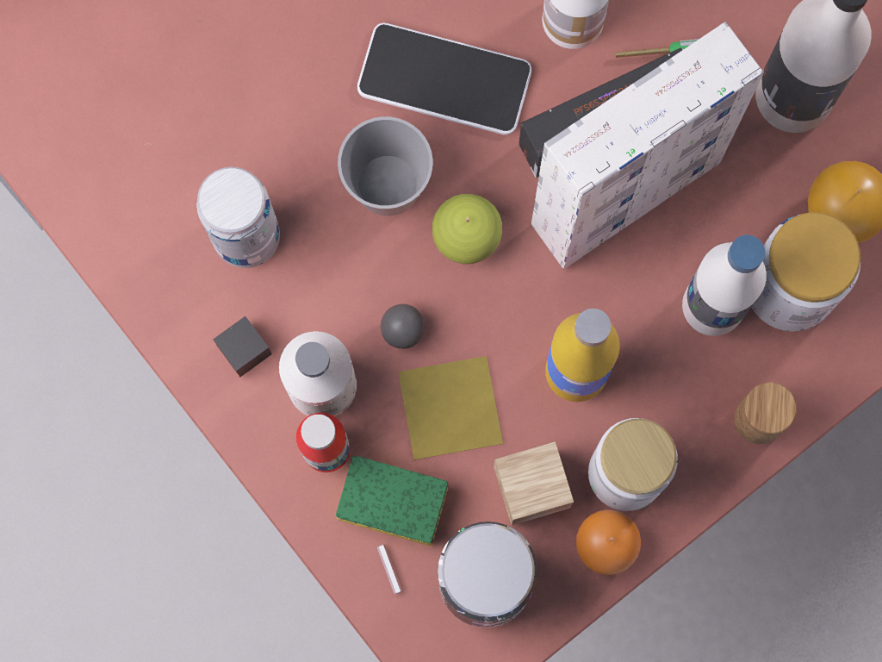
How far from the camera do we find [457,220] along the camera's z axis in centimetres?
193.4

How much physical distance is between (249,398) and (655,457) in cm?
40.4

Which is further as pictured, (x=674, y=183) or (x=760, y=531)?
(x=760, y=531)

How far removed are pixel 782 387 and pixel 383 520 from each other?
1.270 feet

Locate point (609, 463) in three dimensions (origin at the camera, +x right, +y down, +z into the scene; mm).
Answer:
(148, 117, 1816)

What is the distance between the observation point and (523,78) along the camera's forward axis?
2015 mm

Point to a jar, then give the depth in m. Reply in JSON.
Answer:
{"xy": [807, 271], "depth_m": 1.842}

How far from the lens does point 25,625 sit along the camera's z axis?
2650mm

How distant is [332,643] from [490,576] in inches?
35.23

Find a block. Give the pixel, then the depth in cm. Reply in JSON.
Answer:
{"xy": [242, 346], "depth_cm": 193.7}

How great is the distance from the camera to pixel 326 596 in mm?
2655

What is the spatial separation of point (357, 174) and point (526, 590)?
0.456 m

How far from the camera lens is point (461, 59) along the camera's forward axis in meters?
2.018

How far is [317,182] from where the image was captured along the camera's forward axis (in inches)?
78.92

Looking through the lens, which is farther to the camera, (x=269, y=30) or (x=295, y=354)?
(x=269, y=30)

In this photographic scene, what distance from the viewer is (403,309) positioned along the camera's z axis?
194.2 cm

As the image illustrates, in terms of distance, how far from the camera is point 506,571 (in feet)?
5.868

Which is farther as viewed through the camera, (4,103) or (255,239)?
(4,103)

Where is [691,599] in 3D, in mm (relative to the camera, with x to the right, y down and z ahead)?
(322, 345, 2652)
